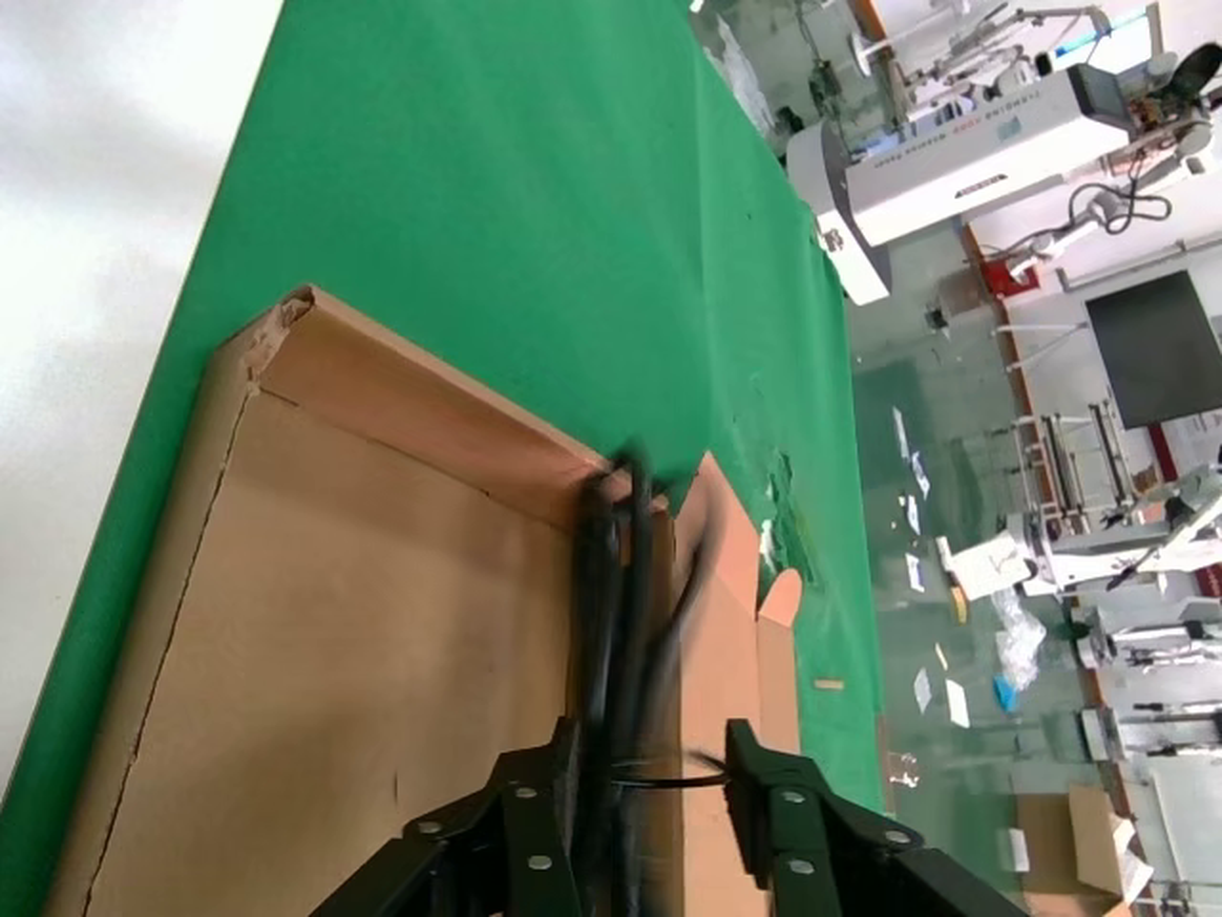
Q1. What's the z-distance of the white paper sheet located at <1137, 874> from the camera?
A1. Depth: 3.279 m.

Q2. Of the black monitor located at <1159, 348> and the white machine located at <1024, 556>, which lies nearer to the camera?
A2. Pretty sure it's the white machine.

